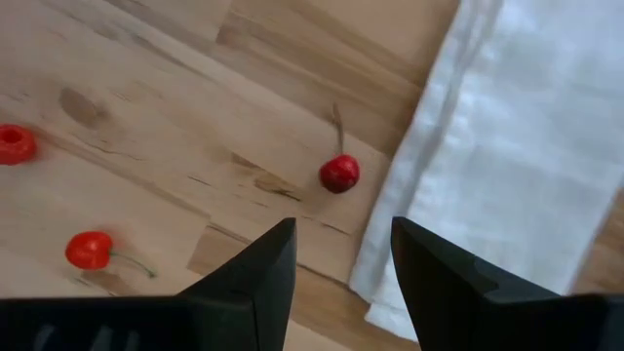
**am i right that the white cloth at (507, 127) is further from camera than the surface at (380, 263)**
no

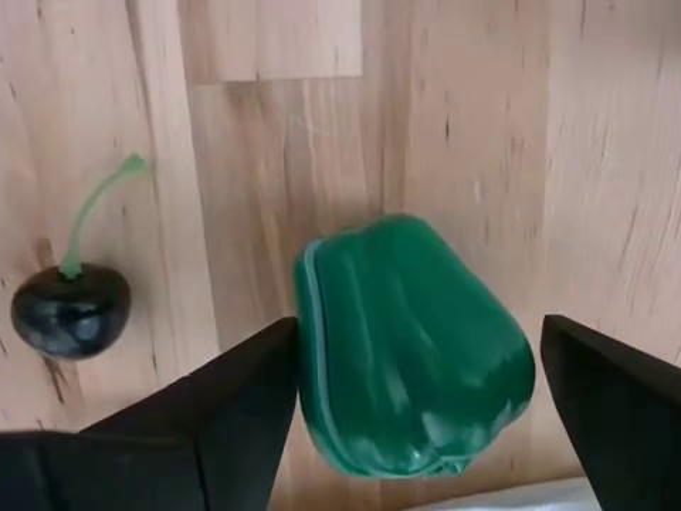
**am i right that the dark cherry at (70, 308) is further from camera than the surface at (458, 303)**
yes

